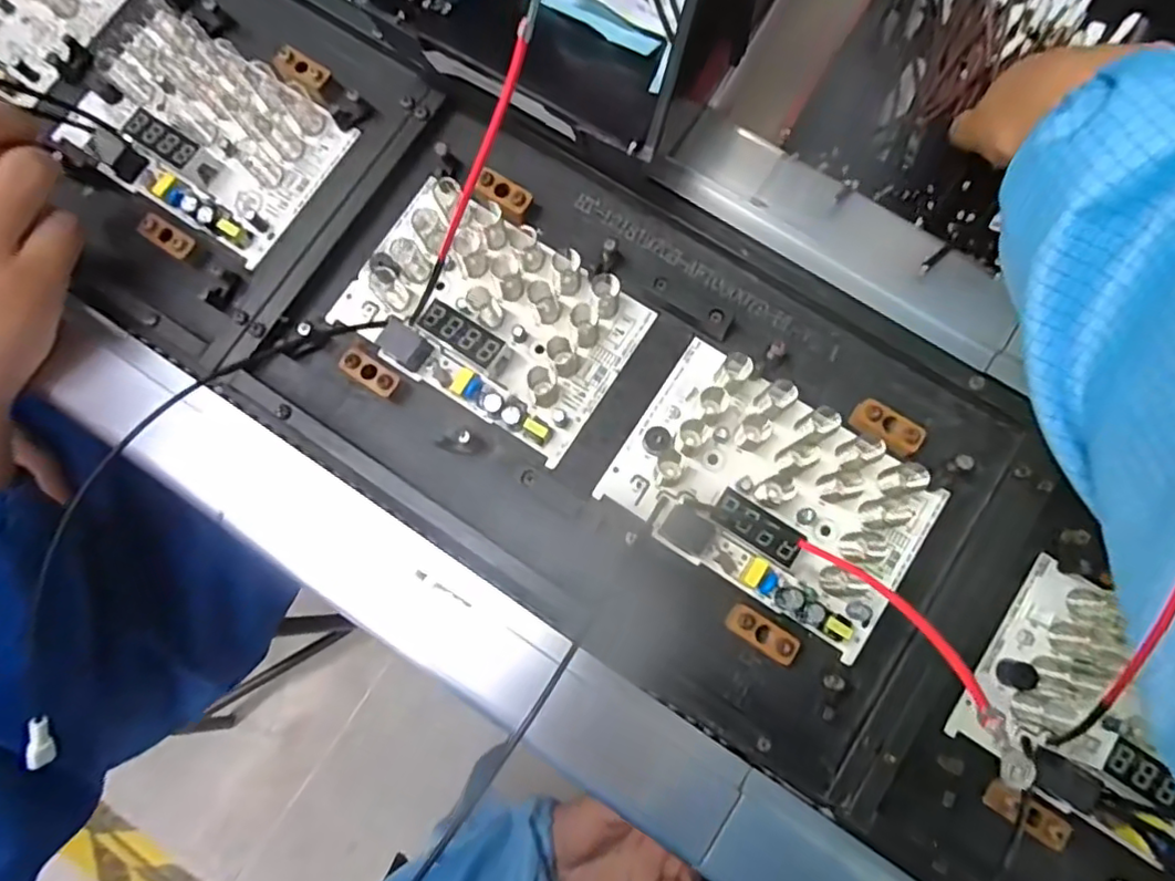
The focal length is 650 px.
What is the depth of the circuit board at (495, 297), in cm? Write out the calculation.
Endpoints: (381, 240), (608, 390)
True size: about 12.8 cm
Size in pixels = sqrt((608 - 381)^2 + (390 - 240)^2) = 272 px
Depth = focal length * true size / size in pixels = 650 * 12.8 / 272 = 30.6 cm
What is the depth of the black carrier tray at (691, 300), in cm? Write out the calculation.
Endpoints: (351, 223), (976, 655)
True size: about 35.2 cm
Size in pixels = sqrt((976 - 351)^2 + (655 - 223)^2) = 760 px
Depth = focal length * true size / size in pixels = 650 * 35.2 / 760 = 30.1 cm
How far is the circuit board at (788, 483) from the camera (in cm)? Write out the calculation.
Endpoints: (645, 410), (901, 580)
True size: about 13.7 cm
Size in pixels = sqrt((901 - 645)^2 + (580 - 410)^2) = 307 px
Depth = focal length * true size / size in pixels = 650 * 13.7 / 307 = 29.0 cm
